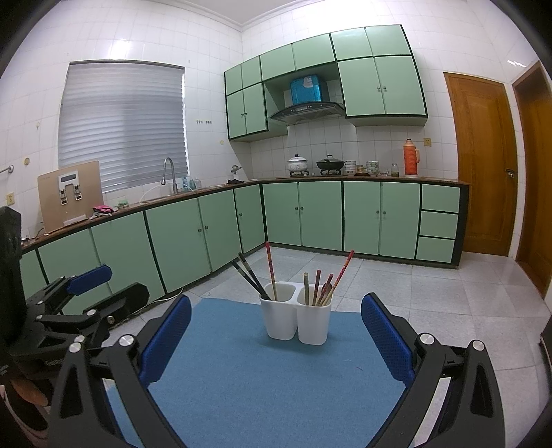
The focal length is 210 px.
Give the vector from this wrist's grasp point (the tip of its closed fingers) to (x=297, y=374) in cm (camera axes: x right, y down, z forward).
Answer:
(4.1, 23.5, 21.5)

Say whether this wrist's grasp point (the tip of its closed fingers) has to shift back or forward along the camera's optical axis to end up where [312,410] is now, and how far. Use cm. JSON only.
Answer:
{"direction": "forward", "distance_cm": 13.1}

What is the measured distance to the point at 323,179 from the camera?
1.915m

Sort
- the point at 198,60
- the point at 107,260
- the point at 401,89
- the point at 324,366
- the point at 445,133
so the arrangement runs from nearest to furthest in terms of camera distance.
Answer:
the point at 324,366 < the point at 107,260 < the point at 401,89 < the point at 445,133 < the point at 198,60

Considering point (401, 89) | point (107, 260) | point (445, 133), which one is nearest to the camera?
point (107, 260)

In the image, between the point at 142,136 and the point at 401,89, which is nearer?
the point at 401,89

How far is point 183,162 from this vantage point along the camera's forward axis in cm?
202.9

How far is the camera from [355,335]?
0.428m

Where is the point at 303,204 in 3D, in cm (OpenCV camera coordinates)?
(27.7, -30.1, 211.8)

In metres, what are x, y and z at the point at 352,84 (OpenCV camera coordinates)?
(0.716, -1.399, 1.516)

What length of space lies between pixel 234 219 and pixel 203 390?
179.8 centimetres

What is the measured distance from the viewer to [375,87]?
140.8cm

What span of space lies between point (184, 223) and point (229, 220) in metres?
0.511

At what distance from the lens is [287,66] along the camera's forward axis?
1769 millimetres

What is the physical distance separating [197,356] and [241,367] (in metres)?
0.111

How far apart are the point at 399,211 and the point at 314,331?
5.235 ft

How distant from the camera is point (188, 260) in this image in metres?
1.617

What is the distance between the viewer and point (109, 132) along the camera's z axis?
129.4 centimetres

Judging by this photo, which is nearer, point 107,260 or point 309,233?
point 107,260

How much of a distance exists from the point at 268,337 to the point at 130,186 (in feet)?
6.078

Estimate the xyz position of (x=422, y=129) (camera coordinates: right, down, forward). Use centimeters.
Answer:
(153.9, -111.3, 163.3)

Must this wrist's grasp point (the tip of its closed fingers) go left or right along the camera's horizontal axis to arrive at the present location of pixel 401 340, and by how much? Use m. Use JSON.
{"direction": "right", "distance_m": 0.054}

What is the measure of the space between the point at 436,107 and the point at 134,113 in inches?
120.65

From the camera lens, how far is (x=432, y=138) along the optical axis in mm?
1598

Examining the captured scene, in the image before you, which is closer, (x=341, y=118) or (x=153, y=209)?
(x=153, y=209)

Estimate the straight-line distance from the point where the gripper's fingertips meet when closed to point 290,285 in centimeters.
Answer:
34.3

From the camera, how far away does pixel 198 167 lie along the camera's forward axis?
2205 mm
